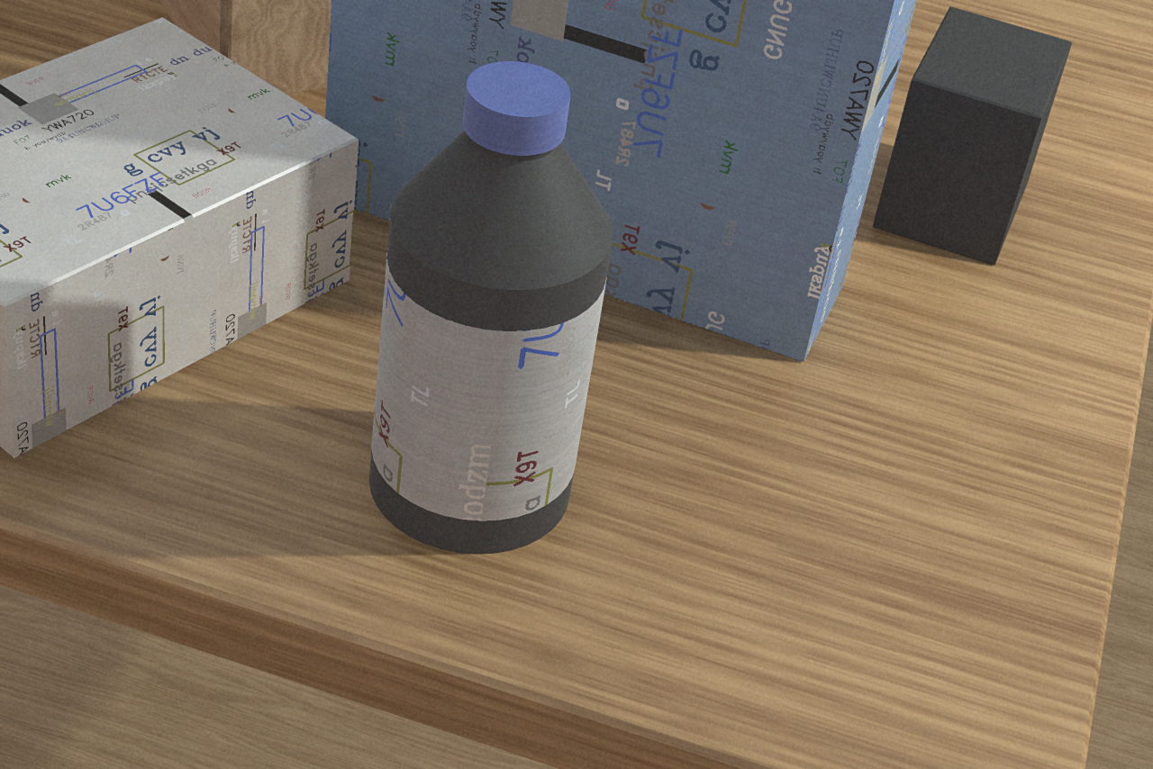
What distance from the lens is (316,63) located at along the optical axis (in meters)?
0.850

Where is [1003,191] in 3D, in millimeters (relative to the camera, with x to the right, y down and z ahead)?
(168, -76, 798)

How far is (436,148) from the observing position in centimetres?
76.2

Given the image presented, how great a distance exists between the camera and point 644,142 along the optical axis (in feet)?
2.380

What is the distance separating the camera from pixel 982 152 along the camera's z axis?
792 mm

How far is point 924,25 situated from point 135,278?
0.455 metres

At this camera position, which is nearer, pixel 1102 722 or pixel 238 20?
pixel 238 20

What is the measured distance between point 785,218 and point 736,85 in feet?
0.174

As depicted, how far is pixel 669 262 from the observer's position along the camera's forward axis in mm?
751

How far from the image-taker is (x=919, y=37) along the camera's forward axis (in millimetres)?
959

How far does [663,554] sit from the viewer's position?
0.666m

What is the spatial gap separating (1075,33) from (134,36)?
0.466 m

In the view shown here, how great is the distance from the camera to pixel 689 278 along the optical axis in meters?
0.752

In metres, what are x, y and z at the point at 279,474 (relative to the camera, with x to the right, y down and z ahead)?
(-0.098, 0.030, 0.673)

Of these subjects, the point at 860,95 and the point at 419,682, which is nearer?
the point at 419,682

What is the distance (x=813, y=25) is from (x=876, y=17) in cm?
2.2

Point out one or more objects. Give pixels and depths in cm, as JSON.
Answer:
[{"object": "bottle", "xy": [489, 323], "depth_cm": 59.6}]

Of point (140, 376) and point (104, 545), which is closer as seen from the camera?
point (104, 545)
